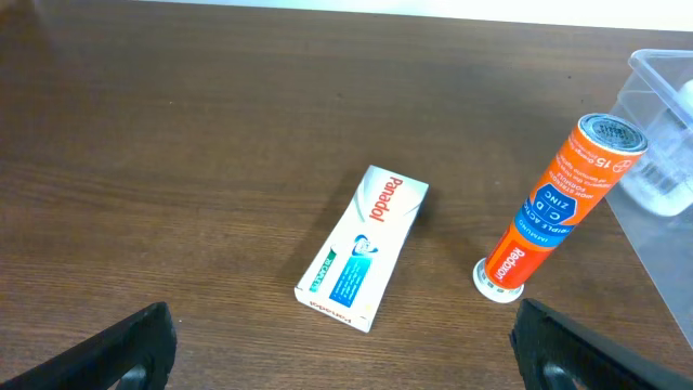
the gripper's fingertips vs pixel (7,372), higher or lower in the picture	higher
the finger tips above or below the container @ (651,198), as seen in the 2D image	below
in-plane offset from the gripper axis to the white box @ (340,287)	left 0.004 meters, down 0.073 meters
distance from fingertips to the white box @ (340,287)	0.121 meters
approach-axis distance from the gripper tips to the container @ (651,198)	0.164 meters
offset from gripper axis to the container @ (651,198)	right 0.229 meters, down 0.045 meters
